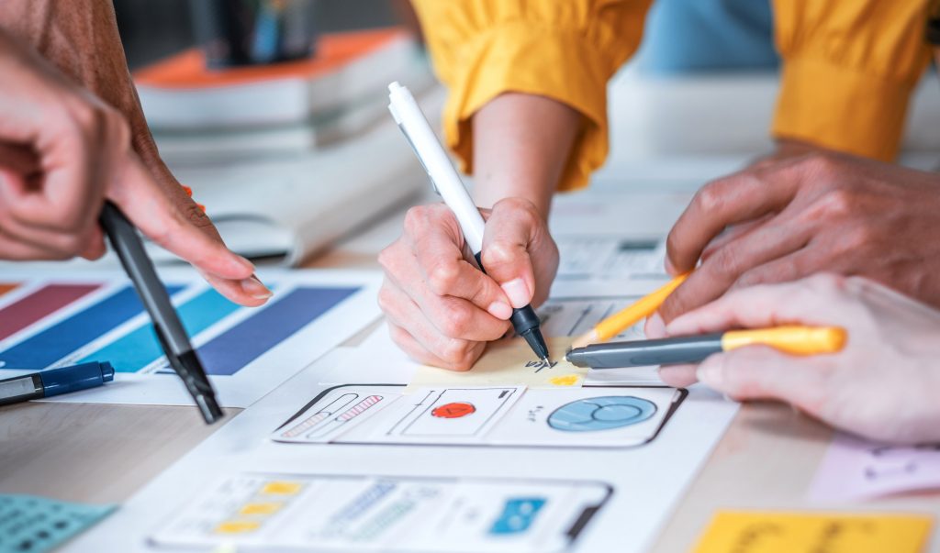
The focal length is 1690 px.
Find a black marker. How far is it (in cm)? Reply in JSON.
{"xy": [706, 348], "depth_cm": 69.2}
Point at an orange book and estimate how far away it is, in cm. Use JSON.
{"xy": [274, 84], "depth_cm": 113.5}
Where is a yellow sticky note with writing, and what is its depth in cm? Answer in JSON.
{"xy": [509, 369], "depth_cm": 76.3}
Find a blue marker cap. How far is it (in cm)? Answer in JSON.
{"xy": [75, 378], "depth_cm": 77.6}
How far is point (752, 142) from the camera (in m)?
1.19
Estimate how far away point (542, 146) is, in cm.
89.6
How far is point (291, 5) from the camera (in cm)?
122.0
